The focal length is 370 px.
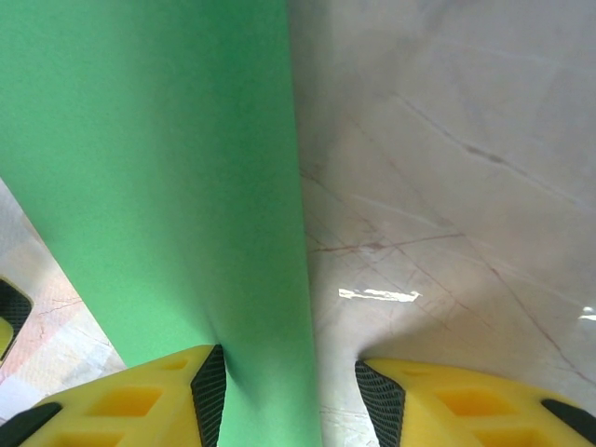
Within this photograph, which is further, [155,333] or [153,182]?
[155,333]

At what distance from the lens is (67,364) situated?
0.181 meters

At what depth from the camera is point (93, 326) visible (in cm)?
13.5

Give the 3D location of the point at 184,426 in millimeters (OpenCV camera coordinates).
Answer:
(-19, 36, 65)

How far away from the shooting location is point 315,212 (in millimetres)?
61

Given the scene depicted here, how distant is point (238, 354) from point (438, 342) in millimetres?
50

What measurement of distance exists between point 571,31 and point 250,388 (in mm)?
99

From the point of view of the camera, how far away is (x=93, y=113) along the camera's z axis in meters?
0.066

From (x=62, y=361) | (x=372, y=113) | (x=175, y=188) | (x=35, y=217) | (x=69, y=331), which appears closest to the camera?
(x=372, y=113)

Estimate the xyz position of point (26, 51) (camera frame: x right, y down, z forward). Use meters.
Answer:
(-0.046, -0.030, 0.063)

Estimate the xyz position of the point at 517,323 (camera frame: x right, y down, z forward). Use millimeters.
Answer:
(37, 16, 60)

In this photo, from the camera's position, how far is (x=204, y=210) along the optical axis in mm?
69

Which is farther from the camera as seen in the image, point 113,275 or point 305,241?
point 113,275

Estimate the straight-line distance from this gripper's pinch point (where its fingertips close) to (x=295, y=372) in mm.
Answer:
3

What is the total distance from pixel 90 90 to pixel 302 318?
5.9 centimetres

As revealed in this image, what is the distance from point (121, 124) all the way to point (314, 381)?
0.248 ft

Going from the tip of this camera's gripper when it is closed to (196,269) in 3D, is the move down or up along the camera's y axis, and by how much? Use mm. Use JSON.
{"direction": "up", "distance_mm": 25}

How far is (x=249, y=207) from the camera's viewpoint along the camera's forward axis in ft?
0.210

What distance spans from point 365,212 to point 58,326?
0.489 feet

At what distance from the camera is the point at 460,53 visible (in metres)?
0.040

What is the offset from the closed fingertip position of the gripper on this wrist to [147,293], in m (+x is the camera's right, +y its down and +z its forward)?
(-0.042, -0.016, 0.007)

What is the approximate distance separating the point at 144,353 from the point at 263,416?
0.050m

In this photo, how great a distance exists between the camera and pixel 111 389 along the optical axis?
0.226 feet

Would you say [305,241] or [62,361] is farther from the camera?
[62,361]

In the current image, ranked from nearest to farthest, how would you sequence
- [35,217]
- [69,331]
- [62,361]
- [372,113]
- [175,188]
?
[372,113] → [175,188] → [35,217] → [69,331] → [62,361]

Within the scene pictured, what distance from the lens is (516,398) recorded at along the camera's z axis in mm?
63

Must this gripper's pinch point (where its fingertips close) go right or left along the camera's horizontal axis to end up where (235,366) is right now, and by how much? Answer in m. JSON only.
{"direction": "left", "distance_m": 0.017}
